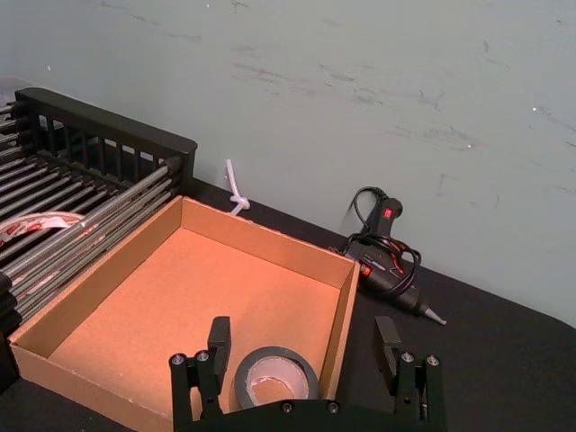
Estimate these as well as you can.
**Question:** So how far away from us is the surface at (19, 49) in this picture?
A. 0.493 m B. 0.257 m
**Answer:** A. 0.493 m

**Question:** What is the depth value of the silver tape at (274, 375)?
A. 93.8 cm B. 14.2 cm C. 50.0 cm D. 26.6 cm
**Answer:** D. 26.6 cm

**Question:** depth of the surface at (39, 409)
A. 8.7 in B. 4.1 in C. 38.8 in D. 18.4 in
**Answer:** A. 8.7 in

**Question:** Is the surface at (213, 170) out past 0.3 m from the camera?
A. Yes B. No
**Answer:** A. Yes

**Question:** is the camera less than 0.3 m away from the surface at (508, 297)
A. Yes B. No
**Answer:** B. No

